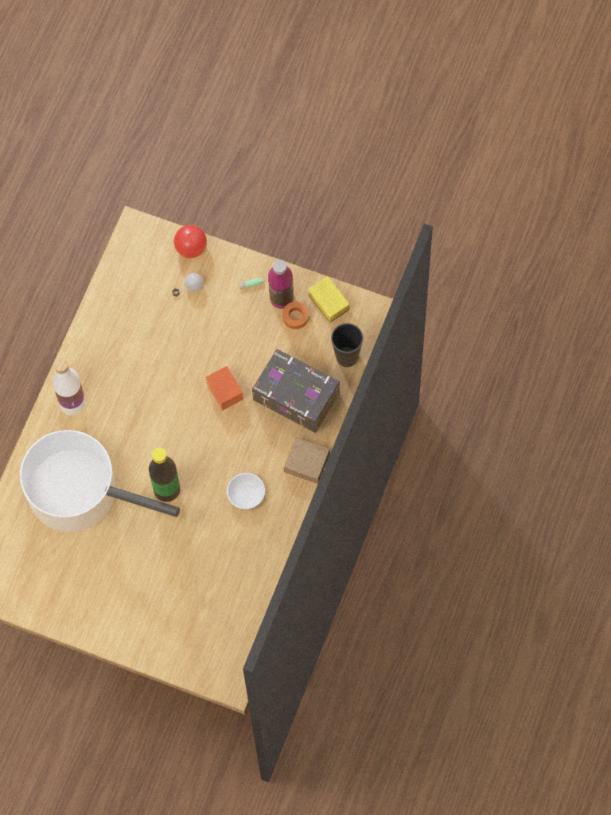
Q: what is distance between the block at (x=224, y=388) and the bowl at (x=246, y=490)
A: 24 centimetres
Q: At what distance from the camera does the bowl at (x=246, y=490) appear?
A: 524 centimetres
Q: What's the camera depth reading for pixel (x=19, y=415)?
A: 598 centimetres
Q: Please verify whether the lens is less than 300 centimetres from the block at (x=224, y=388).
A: no
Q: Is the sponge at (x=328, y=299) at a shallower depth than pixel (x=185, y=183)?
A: yes
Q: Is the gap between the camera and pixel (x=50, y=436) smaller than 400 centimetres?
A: no
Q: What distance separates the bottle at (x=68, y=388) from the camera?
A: 517 centimetres
